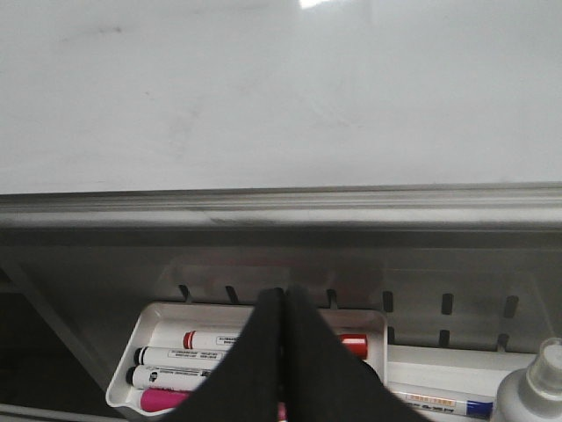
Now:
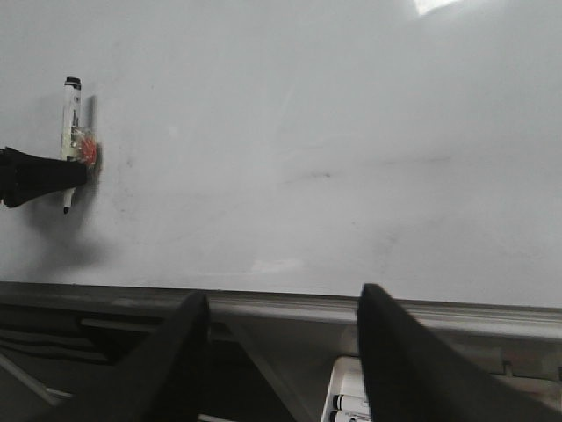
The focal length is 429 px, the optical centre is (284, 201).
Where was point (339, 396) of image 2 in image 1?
[142, 348]
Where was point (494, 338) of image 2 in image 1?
[302, 226]
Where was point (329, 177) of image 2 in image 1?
[120, 31]
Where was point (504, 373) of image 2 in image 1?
[329, 305]
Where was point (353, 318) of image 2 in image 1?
[137, 217]
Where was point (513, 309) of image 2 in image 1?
[326, 192]
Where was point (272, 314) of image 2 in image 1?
[31, 221]
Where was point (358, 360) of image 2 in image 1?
[173, 306]
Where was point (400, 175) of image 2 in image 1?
[208, 28]
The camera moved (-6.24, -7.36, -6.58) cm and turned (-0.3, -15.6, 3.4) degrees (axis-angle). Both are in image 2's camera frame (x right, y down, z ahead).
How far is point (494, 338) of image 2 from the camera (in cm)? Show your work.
In image 1: (302, 226)
Lens distortion: small
With the camera's turn undone = (302, 226) rotated by (0.3, 15.6, -3.4) degrees = (425, 220)
Shift in y = 220 − 338 = -118 px
Pixels from centre = 220 − 201 = 19 px
Depth = (focal length × move down − pixels from centre × move ahead) ÷ shift = (429 × (-7.36) − 19 × (-6.58)) ÷ (-118) = (-3157.44 − (-125.02)) ÷ (-118) = -3032.42 ÷ (-118) = 25.7 cm
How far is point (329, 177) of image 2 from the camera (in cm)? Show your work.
In image 1: (120, 31)
Lens distortion: small
With the camera's turn undone = (120, 31) rotated by (0.3, 15.6, -3.4) degrees = (235, 46)
Shift in y = 46 − 177 = -131 px
Pixels from centre = 46 − 201 = -155 px
Depth = (focal length × move down − pixels from centre × move ahead) ÷ shift = (429 × (-7.36) − (-155) × (-6.58)) ÷ (-131) = (-3157.44 − 1019.9) ÷ (-131) = -4177.34 ÷ (-131) = 31.9 cm
